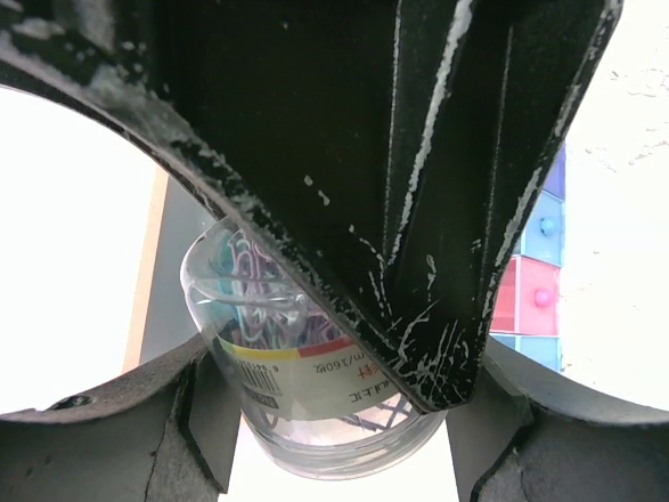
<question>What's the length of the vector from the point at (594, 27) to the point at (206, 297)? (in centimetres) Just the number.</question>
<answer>8.3</answer>
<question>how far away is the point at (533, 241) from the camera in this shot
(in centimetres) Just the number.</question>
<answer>43.5</answer>
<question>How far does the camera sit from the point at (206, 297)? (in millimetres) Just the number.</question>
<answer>96</answer>
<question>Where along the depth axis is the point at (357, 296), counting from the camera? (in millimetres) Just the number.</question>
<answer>71</answer>
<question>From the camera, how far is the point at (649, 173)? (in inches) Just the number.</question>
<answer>16.2</answer>
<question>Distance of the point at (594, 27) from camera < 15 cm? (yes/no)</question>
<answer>Yes.</answer>
